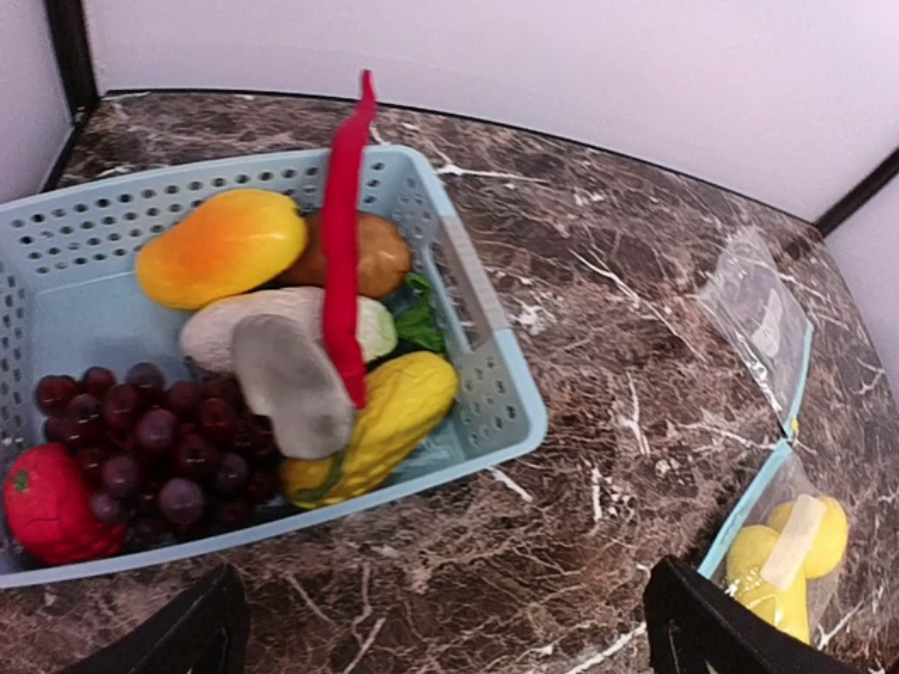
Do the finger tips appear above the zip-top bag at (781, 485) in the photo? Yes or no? No
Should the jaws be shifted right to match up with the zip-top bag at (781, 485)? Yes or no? Yes
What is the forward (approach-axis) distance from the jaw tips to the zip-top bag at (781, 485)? 20.6 centimetres
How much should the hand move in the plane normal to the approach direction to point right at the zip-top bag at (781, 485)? Right 31.2 centimetres / down 17.8 centimetres
